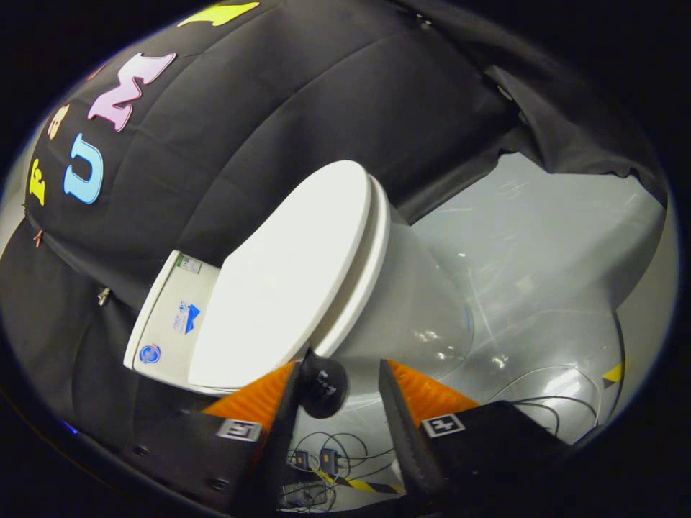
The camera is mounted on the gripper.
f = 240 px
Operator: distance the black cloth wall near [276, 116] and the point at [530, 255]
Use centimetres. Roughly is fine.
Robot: about 72 cm
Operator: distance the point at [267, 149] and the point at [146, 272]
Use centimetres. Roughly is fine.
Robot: about 80 cm
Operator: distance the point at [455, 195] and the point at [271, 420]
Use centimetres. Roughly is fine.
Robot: about 77 cm
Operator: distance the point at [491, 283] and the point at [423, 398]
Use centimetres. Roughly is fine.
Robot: about 46 cm
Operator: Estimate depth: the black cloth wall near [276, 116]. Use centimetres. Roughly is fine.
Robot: about 49 cm
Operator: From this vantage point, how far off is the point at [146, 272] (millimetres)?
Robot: about 757 mm
